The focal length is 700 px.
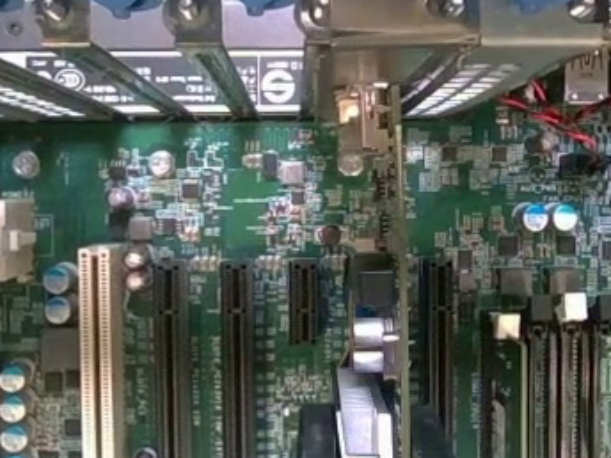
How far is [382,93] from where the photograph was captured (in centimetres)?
15.4

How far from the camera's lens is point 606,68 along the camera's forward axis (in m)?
0.20

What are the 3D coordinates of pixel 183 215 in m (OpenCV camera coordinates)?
(-0.038, -0.004, 0.218)

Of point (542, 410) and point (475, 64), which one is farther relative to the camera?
point (542, 410)

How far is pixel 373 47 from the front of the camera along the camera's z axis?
11.2cm

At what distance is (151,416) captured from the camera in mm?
220

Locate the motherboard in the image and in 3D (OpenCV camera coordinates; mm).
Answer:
(603, 292), at (95, 20, 221)

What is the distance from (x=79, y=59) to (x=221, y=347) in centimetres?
11.9

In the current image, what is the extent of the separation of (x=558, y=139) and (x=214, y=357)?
0.13 metres

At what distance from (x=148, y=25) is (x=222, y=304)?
11.4cm

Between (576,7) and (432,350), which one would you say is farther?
(432,350)

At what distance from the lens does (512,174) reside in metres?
0.22

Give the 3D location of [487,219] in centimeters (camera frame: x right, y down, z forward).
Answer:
(5.7, -0.3, 21.9)

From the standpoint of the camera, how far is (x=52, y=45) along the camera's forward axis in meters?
0.11

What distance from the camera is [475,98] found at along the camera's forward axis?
0.547 feet

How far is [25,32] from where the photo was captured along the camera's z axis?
11.2cm

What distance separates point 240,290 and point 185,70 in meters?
0.09
